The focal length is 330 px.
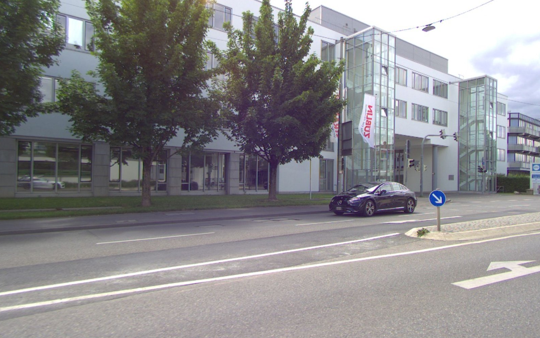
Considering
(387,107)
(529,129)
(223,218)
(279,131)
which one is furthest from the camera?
(529,129)

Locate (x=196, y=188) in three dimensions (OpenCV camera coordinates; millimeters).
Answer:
(-5879, 1460, 26179)

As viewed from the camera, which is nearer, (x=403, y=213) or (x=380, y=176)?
(x=403, y=213)

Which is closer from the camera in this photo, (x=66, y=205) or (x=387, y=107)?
(x=66, y=205)

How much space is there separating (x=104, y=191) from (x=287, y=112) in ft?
40.8

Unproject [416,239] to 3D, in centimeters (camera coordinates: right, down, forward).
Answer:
(355, 164, 820)

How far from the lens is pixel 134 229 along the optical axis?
10.3m

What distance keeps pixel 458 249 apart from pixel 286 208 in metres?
9.38

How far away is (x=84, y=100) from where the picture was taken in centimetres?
1266

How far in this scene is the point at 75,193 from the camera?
19902 millimetres

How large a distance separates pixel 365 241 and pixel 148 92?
1102 cm

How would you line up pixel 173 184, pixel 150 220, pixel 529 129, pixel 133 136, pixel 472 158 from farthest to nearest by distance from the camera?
pixel 529 129 → pixel 472 158 → pixel 173 184 → pixel 133 136 → pixel 150 220

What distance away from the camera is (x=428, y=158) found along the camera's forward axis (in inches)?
1895

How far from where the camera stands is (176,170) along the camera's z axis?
23.4m

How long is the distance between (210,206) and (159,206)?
92.9 inches

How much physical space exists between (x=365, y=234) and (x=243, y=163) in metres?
19.0

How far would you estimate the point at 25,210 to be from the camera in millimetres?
13065

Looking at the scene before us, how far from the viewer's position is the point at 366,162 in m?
31.4

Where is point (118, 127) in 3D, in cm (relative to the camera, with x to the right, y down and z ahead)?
(-646, -171, 1399)

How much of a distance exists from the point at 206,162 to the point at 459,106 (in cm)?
3782

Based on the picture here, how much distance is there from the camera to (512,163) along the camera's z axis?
7163 centimetres

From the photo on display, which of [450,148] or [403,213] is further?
[450,148]

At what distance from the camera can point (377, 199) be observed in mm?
14852
